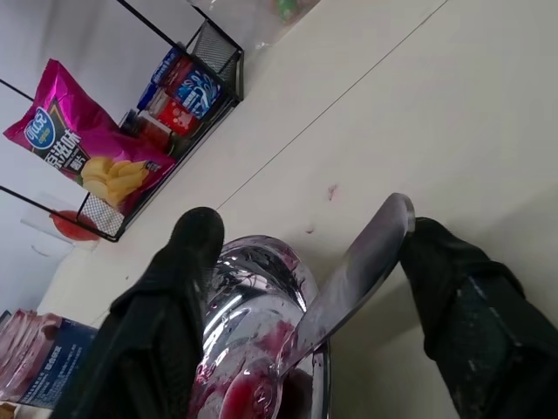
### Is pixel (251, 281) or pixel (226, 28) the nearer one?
pixel (251, 281)

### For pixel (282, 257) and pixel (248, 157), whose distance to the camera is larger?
pixel (248, 157)

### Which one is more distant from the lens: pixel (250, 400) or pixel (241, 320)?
pixel (241, 320)

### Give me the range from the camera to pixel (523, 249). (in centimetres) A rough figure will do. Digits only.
9

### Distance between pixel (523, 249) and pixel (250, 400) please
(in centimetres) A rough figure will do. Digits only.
11

